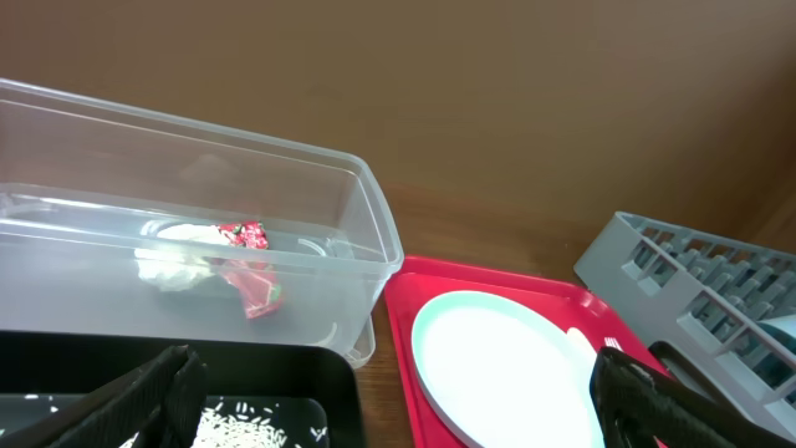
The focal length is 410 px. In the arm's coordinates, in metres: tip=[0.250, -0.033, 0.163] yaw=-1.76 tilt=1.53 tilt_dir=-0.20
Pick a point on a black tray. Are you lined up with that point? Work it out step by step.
Black tray: pixel (56, 365)
Spot straight below the gripper: below the image
Offset right in the image ≈ -0.147 m
Offset up in the image ≈ 0.088 m
Image right, in the arm's axes = (cos(yaw), sin(yaw)) = (cos(-1.76), sin(-1.76)) = (-0.188, -0.982)
Image up, in the arm's axes = (-sin(yaw), cos(yaw)) = (0.982, -0.188)
Move = offset right * image right + offset up * image up = -0.147 * (-0.188, -0.982) + 0.088 * (0.982, -0.188) = (0.114, 0.128) m
Goal = tip + move = (0.250, -0.033) + (0.114, 0.128) = (0.364, 0.095) m
Length of the move = sqrt(0.114^2 + 0.128^2) = 0.171 m
Lined up (within 0.02 m)? 0.171 >= 0.02, so no
